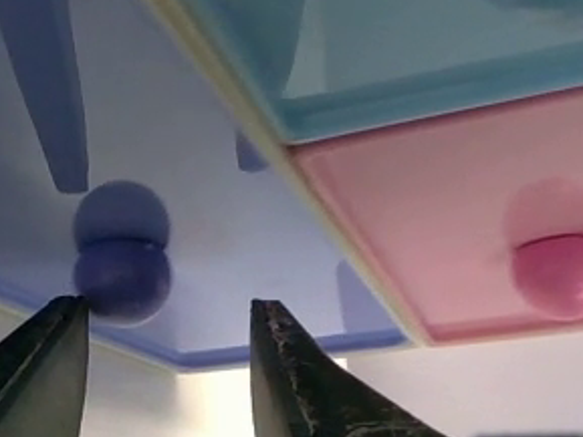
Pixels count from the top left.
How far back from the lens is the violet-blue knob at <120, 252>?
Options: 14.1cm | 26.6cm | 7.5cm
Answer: 14.1cm
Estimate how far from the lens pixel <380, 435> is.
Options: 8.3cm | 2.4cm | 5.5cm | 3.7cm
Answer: 8.3cm
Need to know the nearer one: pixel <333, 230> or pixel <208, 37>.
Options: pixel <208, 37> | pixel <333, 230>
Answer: pixel <208, 37>
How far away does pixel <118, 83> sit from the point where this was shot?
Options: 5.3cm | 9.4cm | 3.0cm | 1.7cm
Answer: 9.4cm
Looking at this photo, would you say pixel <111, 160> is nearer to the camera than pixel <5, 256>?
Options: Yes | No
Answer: Yes
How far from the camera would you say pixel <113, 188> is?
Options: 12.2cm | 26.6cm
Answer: 12.2cm
